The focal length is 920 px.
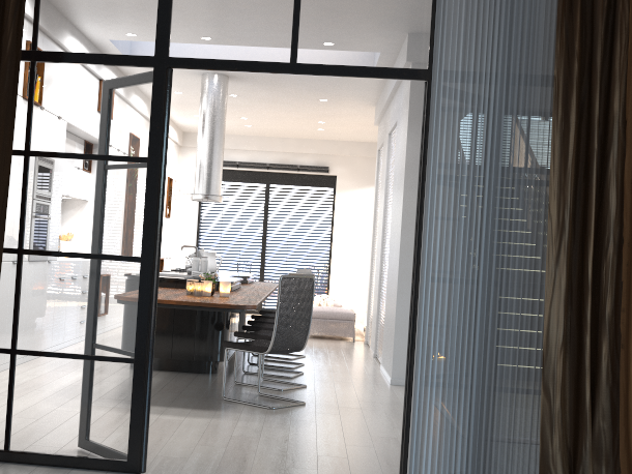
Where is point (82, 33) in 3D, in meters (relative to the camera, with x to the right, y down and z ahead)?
(-1.21, -1.06, 4.69)

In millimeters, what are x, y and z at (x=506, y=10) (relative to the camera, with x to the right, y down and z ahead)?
(893, -1070, 4451)

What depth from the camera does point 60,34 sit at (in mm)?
4687

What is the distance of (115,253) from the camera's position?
15.3 ft

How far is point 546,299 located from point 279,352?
125 inches

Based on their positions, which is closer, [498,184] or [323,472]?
[498,184]

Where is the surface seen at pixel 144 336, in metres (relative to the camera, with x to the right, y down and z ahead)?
(-0.88, 0.51, 4.65)

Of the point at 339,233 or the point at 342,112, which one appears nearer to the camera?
the point at 342,112

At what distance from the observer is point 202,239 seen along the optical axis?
1738 centimetres

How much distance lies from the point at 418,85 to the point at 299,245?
8760mm

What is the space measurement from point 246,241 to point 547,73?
13229 millimetres

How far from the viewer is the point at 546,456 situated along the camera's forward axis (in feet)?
13.8

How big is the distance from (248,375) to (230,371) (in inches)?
10.8

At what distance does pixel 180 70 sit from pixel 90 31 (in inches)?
262

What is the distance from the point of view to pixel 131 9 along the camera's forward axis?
4.69 m

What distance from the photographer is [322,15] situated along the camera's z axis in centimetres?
470

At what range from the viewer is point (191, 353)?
8.40 meters

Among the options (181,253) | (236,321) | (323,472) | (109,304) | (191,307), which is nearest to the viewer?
(109,304)

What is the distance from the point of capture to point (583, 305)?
428cm

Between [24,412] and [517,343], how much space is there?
249 cm

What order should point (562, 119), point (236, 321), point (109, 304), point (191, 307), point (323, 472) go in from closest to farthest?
point (562, 119) < point (109, 304) < point (323, 472) < point (191, 307) < point (236, 321)

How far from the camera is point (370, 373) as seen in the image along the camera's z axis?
9.61 m

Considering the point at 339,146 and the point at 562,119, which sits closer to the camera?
the point at 562,119
